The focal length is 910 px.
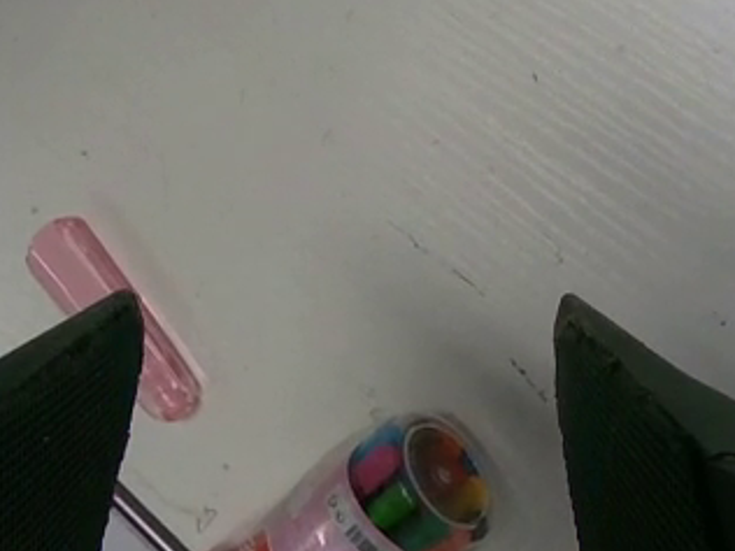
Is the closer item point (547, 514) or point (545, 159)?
point (545, 159)

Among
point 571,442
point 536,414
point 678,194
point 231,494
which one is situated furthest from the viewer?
point 231,494

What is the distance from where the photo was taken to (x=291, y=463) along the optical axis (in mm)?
320

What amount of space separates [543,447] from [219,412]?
0.118 meters

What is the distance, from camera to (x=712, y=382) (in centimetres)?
25.0

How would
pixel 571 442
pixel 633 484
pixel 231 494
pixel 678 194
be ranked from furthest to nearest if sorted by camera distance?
pixel 231 494, pixel 678 194, pixel 571 442, pixel 633 484

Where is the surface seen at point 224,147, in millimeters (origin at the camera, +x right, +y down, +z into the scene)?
(-48, -43, 305)

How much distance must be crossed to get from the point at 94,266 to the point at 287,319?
78 millimetres

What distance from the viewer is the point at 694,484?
0.273ft

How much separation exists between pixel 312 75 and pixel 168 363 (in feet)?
0.381

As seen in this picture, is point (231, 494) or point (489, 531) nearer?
point (489, 531)

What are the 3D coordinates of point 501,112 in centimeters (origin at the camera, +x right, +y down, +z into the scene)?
(3.9, -4.7, 26.0)

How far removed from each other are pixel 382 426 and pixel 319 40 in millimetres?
119

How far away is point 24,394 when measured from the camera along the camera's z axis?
103 mm

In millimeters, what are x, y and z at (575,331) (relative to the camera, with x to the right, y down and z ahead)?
(31, 8, 134)

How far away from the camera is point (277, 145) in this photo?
295mm

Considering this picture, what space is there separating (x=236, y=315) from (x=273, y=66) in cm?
8.7

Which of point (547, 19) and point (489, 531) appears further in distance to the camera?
point (489, 531)

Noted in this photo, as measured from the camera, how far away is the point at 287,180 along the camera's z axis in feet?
0.974

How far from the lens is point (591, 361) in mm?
121

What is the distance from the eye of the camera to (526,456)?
280 millimetres

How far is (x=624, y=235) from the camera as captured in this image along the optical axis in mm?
252
